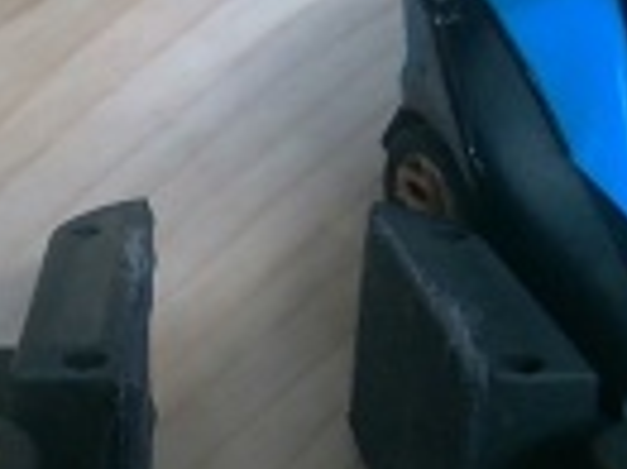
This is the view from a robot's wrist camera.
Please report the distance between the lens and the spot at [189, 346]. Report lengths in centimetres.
About 11.2cm
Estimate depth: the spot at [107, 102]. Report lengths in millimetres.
About 122mm
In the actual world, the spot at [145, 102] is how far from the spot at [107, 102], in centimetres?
About 0.5cm
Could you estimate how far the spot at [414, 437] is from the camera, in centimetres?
About 8.3cm
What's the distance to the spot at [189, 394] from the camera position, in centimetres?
About 11.0cm
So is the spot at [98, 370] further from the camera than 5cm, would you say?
Yes
